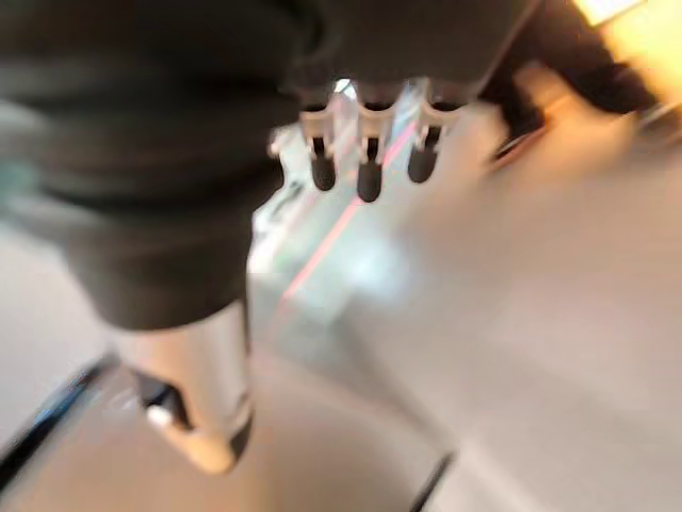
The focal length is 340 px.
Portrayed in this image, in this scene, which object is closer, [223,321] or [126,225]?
[126,225]

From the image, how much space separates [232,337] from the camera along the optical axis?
87 millimetres

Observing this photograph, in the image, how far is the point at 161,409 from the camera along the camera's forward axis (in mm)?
92

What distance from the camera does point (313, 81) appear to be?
0.222 feet

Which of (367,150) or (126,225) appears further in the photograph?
(367,150)

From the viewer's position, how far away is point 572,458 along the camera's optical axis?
198 mm

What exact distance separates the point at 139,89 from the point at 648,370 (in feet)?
0.906

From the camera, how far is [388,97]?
4.94 inches

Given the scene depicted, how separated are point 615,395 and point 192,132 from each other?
0.867ft

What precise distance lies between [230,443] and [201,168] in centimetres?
8.7

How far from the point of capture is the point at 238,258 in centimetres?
7.2

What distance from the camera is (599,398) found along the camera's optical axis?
0.678ft

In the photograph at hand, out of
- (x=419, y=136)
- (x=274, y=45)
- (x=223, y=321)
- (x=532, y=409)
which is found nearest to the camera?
(x=274, y=45)

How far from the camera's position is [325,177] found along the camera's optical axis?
176 mm

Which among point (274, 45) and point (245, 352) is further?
point (245, 352)

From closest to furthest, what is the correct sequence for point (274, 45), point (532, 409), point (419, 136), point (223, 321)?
point (274, 45), point (223, 321), point (419, 136), point (532, 409)

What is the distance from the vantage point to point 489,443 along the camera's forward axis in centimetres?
23.3

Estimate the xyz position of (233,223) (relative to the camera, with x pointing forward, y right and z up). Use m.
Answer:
(0.065, -0.017, 0.009)

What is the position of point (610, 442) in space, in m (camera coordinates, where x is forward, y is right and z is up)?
(0.190, 0.162, -0.097)

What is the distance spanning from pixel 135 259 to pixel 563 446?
0.834 ft

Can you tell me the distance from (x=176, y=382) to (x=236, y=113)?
6.8cm

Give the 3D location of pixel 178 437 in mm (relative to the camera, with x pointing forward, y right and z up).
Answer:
(98, -42, -48)
